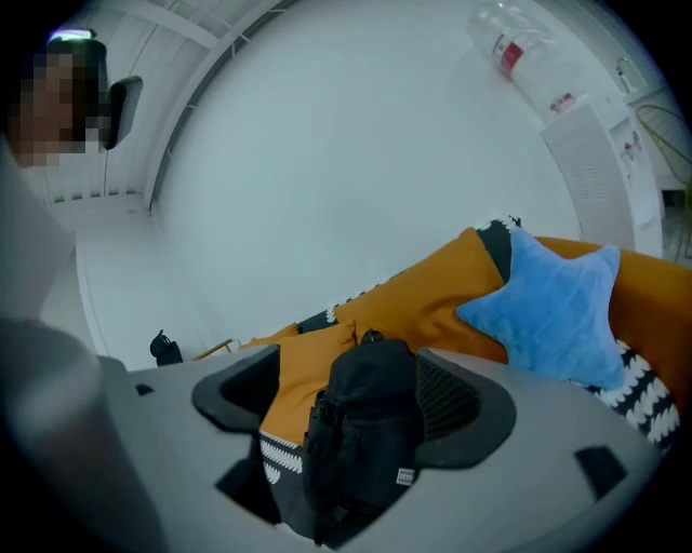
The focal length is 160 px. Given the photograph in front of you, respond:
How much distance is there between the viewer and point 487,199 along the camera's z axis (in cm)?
41.2

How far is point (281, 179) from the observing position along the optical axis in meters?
0.65

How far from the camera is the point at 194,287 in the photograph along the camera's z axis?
1.14m

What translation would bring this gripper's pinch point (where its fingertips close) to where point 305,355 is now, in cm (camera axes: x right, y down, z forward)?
(-11.5, 21.0, 36.1)

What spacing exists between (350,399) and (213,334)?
5.079 feet

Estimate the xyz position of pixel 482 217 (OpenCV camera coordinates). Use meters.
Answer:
(0.457, -0.178, 0.430)

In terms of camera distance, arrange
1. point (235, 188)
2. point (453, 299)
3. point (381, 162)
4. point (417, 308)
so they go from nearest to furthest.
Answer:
point (453, 299)
point (417, 308)
point (381, 162)
point (235, 188)

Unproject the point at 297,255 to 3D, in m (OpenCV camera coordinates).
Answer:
(-0.206, -0.071, 0.702)

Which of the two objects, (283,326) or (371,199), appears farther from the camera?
(283,326)

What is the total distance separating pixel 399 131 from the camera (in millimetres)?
452

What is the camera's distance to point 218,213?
82.8 cm

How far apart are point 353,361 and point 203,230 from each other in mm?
1260

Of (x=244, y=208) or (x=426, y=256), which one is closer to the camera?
(x=426, y=256)

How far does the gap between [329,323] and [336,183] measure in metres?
0.56

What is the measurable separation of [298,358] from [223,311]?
3.077 feet

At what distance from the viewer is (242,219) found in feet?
2.52

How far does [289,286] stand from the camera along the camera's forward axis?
2.485 feet

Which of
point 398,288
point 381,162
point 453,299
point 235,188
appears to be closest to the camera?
point 453,299

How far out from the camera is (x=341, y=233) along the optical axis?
2.017 ft

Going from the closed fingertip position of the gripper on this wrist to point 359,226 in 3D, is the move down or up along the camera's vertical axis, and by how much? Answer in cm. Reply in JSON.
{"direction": "up", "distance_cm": 22.0}

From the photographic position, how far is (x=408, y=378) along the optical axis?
24.8cm

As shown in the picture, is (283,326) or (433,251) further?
(283,326)

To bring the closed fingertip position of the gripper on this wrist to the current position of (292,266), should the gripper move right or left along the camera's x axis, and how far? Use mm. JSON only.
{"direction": "left", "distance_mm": 231}

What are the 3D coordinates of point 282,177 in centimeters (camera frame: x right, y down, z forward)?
(-27.4, -41.8, 64.2)

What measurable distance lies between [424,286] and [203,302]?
1.60m

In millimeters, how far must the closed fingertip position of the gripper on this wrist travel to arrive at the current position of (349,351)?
259

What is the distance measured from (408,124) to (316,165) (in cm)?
37.8
